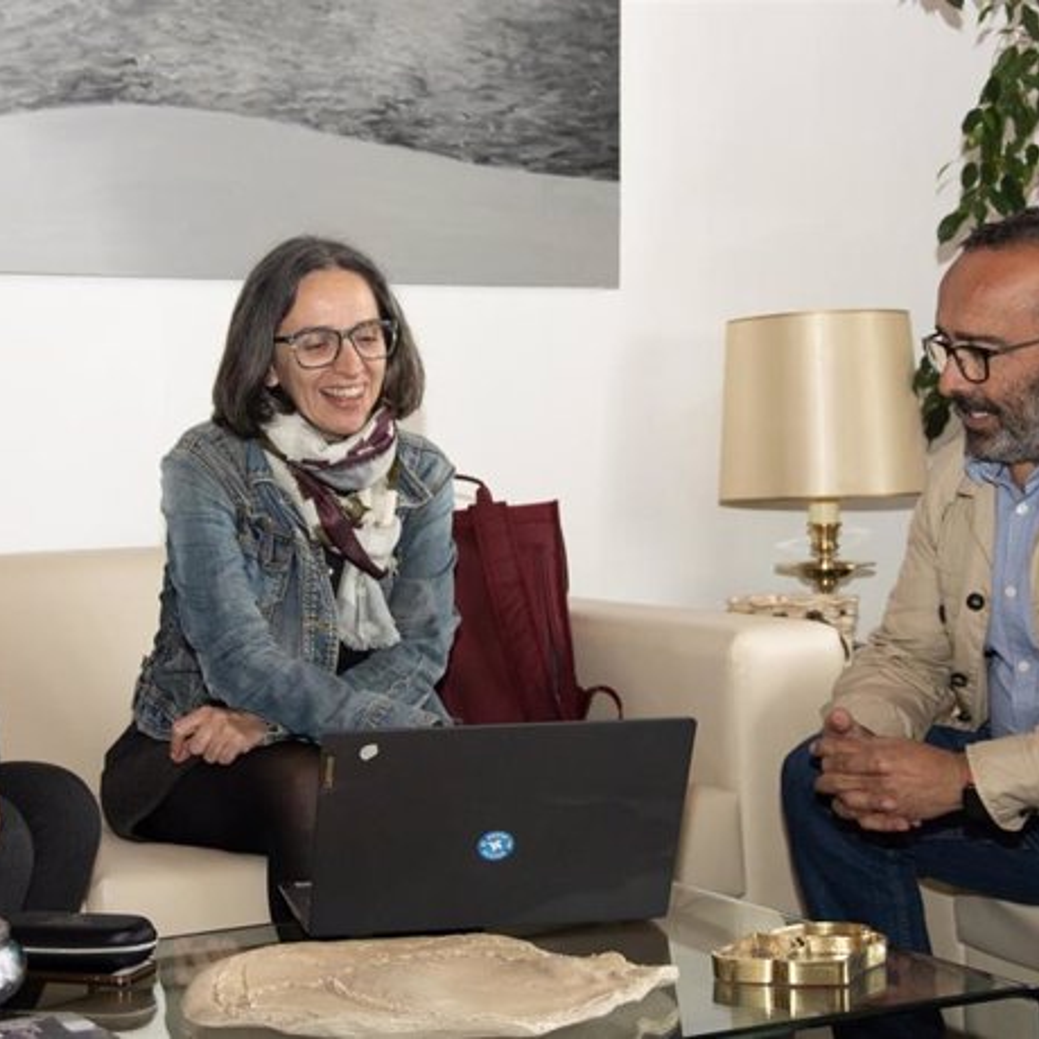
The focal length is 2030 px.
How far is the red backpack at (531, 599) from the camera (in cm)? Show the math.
Edges: (472, 476), (472, 724)
Actual size ≈ 37.5 cm
Size in the image = 724 − 476 = 248 px
Distance = focal length × actual size ÷ size in the image = 2030 × 37.5 ÷ 248 = 307.0 cm
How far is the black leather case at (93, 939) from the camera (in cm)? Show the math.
Edges: (15, 940), (158, 940)
Actual size ≈ 13.3 cm
Size in the image = 158 − 15 = 143 px
Distance = focal length × actual size ÷ size in the image = 2030 × 13.3 ÷ 143 = 188.8 cm
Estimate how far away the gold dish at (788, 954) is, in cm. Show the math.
Edges: (711, 958), (888, 952)
Actual size ≈ 16.7 cm
Size in the image = √((888 − 711)² + (958 − 952)²) = 177 px
Distance = focal length × actual size ÷ size in the image = 2030 × 16.7 ÷ 177 = 191.5 cm
